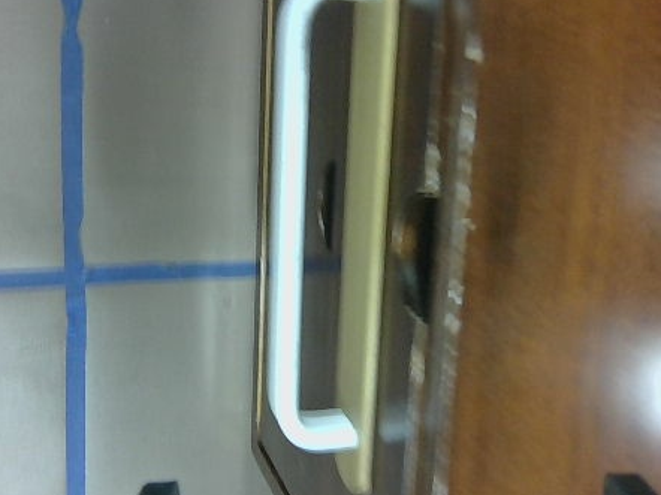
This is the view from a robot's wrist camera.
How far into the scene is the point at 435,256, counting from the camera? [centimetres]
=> 19.8 centimetres
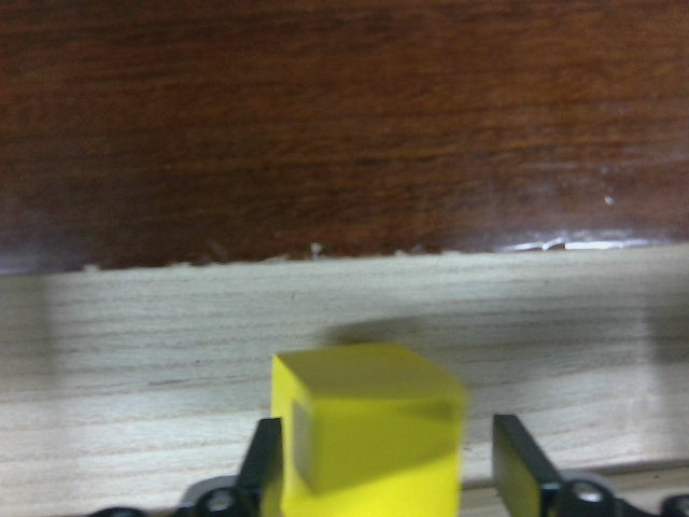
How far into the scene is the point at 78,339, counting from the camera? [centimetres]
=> 18.9 centimetres
